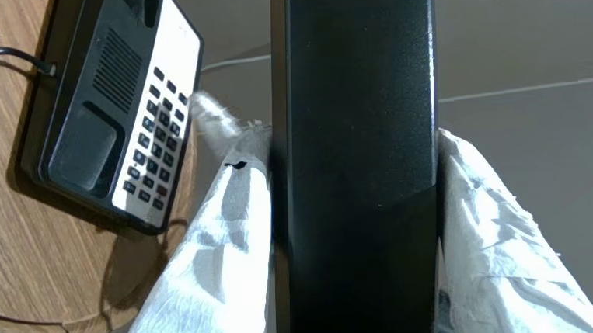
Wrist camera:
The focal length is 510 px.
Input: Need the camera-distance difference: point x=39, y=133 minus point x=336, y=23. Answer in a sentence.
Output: Behind point x=336, y=23, at a greater camera distance, sits point x=39, y=133, by 22.7 centimeters.
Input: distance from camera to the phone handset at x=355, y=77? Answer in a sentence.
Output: Looking through the camera, the phone handset at x=355, y=77 is about 11.5 centimeters away.
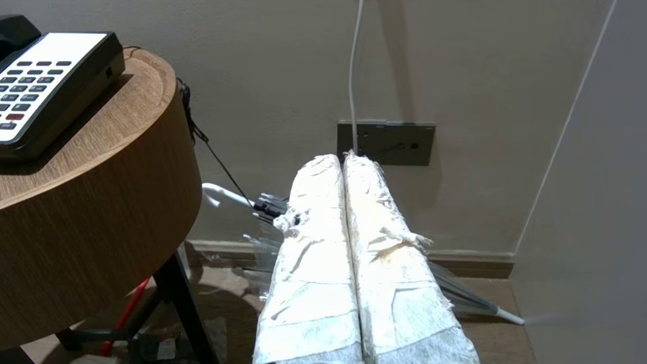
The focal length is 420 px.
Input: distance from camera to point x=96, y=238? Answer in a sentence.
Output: Looking through the camera, point x=96, y=238 is about 37.0 centimeters away.
